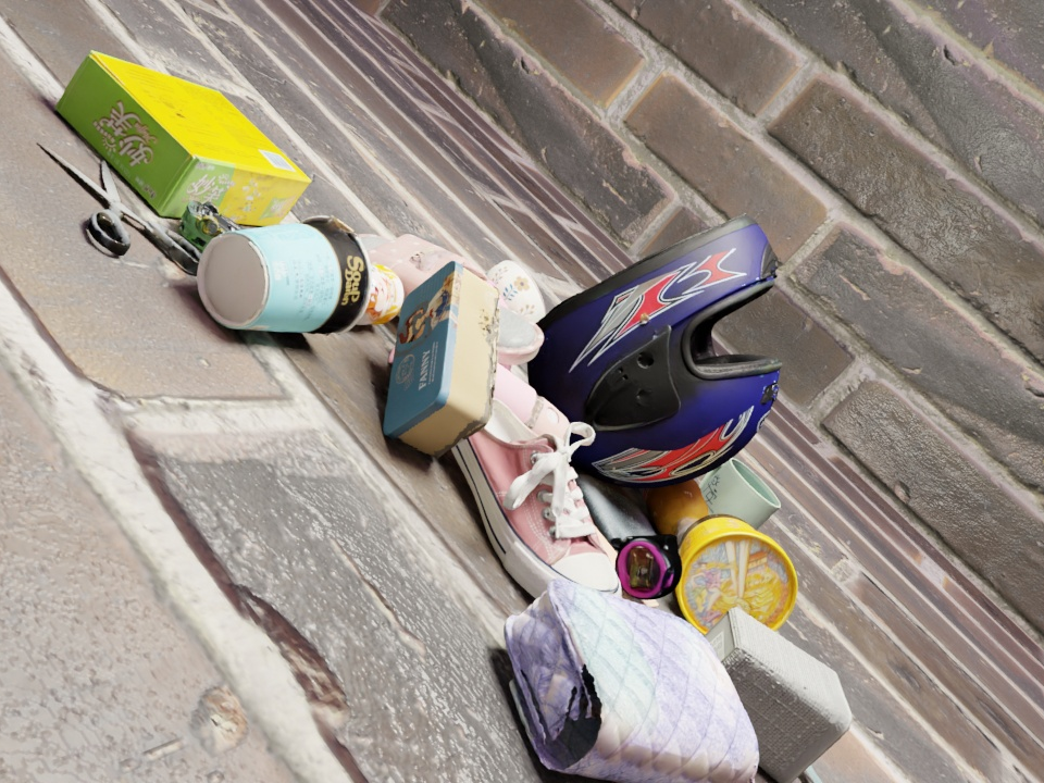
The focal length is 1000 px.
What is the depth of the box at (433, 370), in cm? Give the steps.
Opposite edges: (457, 262), (430, 455)
True size across the line of sight ≈ 17.6 cm
Apparent size = √((457 - 430)² + (455 - 262)²) = 195 px
Distance = focal length × true size / apparent size = 1000 × 17.6 / 195 = 90.3 cm
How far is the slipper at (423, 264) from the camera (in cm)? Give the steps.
Opposite edges: (363, 233), (534, 357)
True size across the line of sight ≈ 23.2 cm
Apparent size = √((534 - 363)² + (357 - 233)²) = 211 px
Distance = focal length × true size / apparent size = 1000 × 23.2 / 211 = 110.0 cm
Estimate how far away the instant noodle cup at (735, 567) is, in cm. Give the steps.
Opposite edges: (675, 588), (797, 588)
True size across the line of sight ≈ 12.8 cm
Apparent size = 797 - 675 = 122 px
Distance = focal length × true size / apparent size = 1000 × 12.8 / 122 = 104.9 cm
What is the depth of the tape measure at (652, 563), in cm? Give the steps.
Opposite edges: (649, 536), (649, 599)
True size across the line of sight ≈ 5.6 cm
Apparent size = 599 - 536 = 63 px
Distance = focal length × true size / apparent size = 1000 × 5.6 / 63 = 88.9 cm
